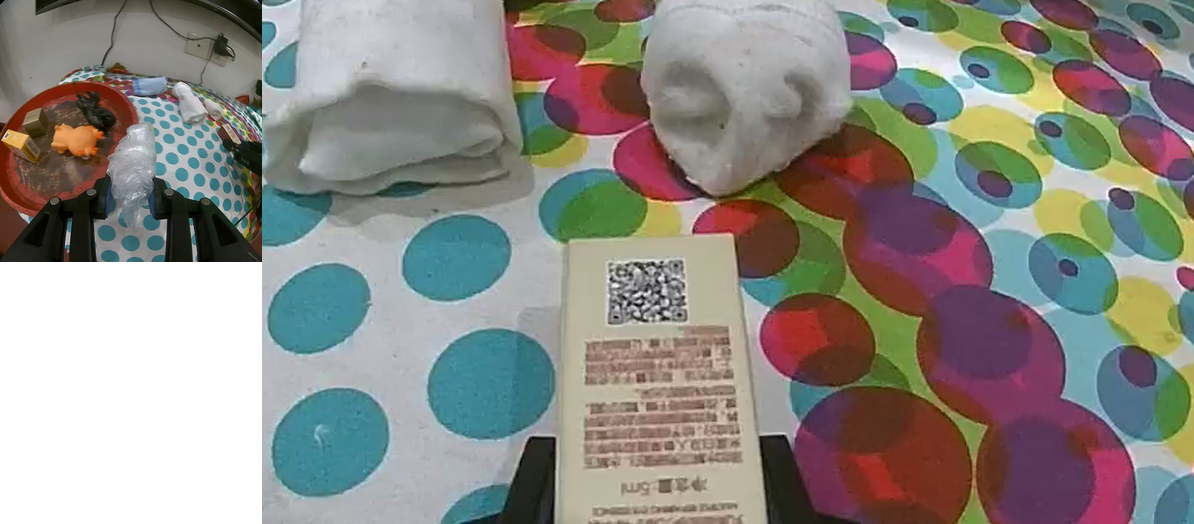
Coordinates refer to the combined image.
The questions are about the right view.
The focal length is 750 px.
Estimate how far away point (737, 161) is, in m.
0.162
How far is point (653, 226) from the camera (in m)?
0.168
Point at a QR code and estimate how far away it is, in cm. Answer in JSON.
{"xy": [647, 293], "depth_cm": 11.9}
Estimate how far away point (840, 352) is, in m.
0.146
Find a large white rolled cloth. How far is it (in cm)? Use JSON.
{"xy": [399, 77], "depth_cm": 14.4}
